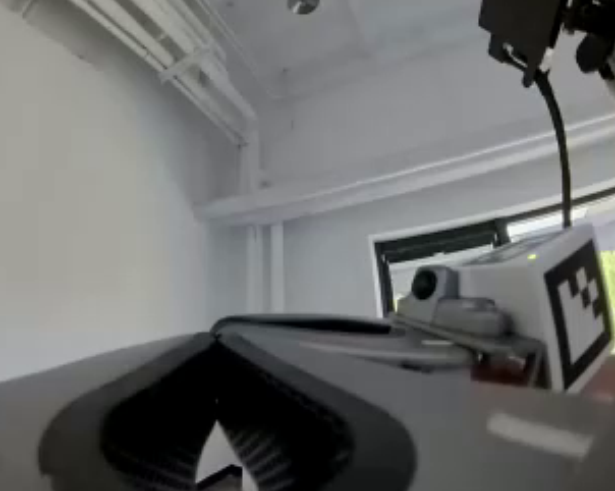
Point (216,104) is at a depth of 198 centimeters.
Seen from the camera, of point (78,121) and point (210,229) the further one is point (210,229).
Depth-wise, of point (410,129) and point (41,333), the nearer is point (41,333).
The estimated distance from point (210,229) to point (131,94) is 118 centimeters.
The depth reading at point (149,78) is 177 centimeters.
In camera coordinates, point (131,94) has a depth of 161 centimeters.
